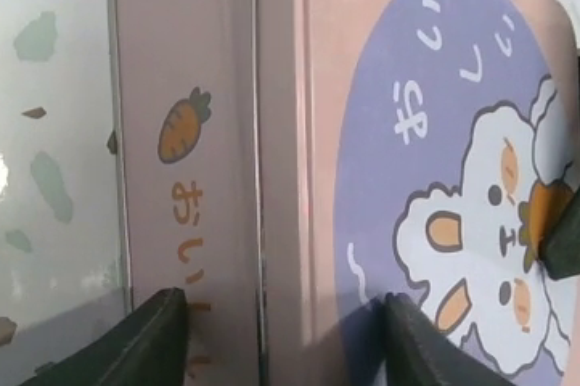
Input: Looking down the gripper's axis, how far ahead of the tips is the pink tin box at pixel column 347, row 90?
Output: 2.8 cm.
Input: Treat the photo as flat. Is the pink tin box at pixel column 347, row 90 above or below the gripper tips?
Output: Above.
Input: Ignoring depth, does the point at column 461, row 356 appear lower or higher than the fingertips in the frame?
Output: Lower.
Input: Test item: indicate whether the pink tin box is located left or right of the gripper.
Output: Right.
